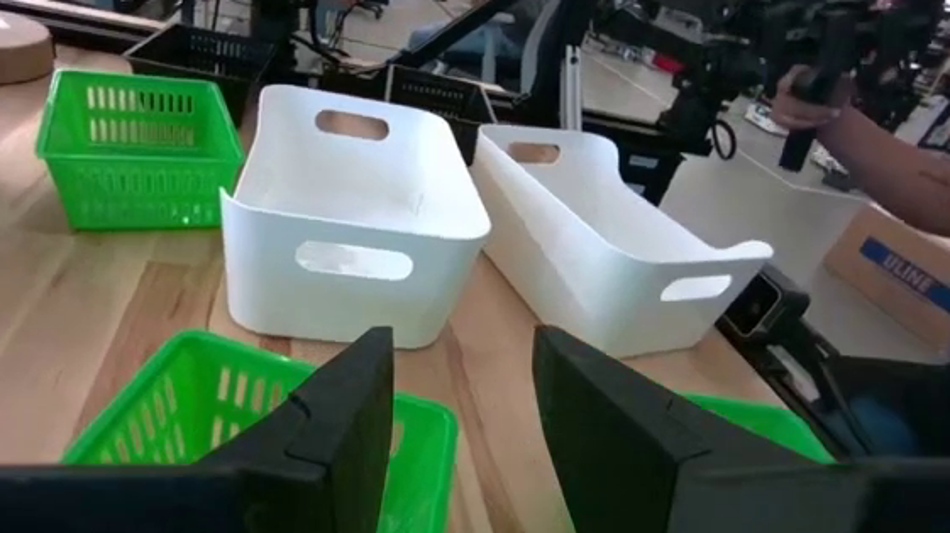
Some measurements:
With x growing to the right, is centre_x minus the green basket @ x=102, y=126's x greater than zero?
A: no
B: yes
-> B
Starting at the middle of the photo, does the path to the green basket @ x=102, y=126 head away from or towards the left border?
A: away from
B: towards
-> B
